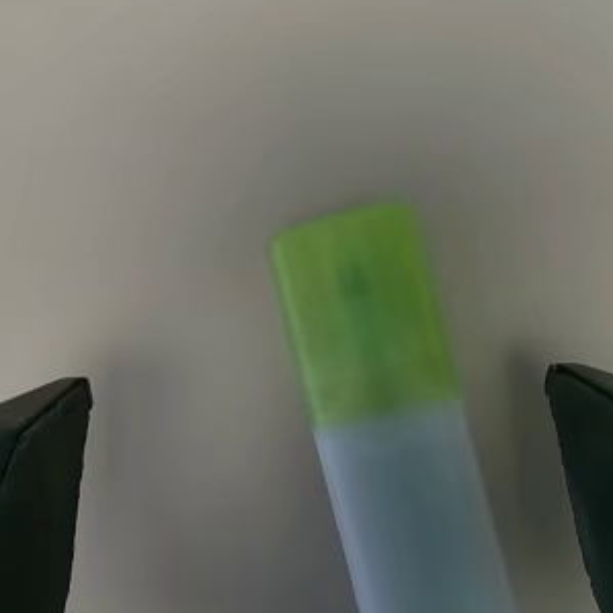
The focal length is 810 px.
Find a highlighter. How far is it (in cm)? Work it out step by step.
Pixel: (392, 460)
Edges: (328, 490), (474, 453)
Size in pixels = sqrt((474 - 328)^2 + (490 - 453)^2) = 151 px
Real size ≈ 2.5 cm
Distance from the camera = focal length * real size / size in pixels = 810 * 2.5 / 151 = 13.4 cm
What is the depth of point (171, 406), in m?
0.144
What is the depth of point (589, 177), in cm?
13.5
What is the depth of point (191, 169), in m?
0.147
